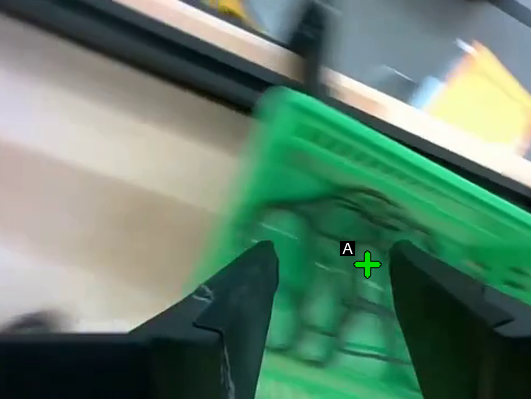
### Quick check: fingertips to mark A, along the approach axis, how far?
7.1 centimetres

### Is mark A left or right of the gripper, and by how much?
Right: 2.2 centimetres

